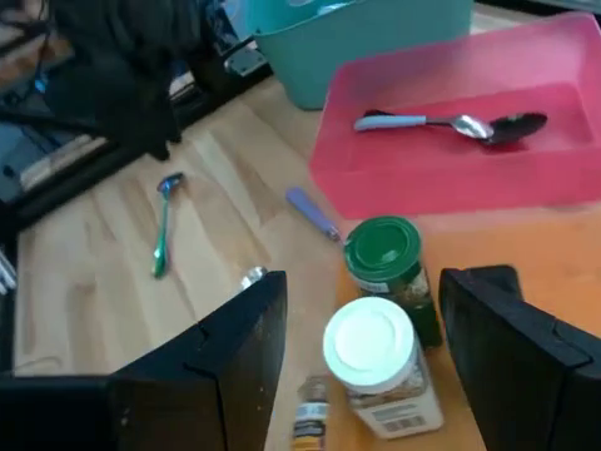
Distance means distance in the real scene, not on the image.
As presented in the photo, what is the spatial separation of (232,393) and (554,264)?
0.276 m

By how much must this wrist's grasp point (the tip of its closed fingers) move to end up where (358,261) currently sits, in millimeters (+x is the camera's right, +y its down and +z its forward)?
(12, 2, 114)

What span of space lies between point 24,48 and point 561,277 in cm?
170.3

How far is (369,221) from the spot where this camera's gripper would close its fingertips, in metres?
0.132

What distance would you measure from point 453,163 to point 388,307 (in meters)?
0.159

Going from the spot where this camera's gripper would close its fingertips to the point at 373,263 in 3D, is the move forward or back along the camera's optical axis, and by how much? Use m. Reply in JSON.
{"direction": "forward", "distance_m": 0.110}

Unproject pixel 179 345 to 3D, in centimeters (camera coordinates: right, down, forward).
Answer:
(-2.0, 2.0, 6.9)

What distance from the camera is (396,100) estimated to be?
0.473m

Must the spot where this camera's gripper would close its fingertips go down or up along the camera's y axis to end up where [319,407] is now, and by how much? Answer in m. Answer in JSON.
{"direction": "down", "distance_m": 0.093}

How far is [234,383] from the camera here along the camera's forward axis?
6.7cm

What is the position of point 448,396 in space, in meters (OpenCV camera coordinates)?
(0.097, 0.112, 0.259)

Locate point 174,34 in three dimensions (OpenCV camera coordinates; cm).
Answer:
(-11.1, -16.9, 36.8)

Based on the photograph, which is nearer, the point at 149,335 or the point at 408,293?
the point at 408,293

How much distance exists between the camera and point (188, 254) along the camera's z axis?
0.448 metres

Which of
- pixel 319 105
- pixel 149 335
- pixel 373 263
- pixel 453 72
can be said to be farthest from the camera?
pixel 319 105

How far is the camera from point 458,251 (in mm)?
264

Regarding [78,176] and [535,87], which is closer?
[535,87]

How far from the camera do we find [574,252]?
25.7cm

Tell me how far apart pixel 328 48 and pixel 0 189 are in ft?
1.617

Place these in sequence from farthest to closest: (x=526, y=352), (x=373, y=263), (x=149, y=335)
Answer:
(x=149, y=335)
(x=373, y=263)
(x=526, y=352)

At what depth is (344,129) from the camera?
44.7 centimetres

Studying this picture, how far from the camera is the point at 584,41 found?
0.360 meters

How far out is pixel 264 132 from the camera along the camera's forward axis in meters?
0.550

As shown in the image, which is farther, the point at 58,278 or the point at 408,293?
the point at 58,278

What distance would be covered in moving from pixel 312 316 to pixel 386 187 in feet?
0.408

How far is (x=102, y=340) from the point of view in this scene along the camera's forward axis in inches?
16.26

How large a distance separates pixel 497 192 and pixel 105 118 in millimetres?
329
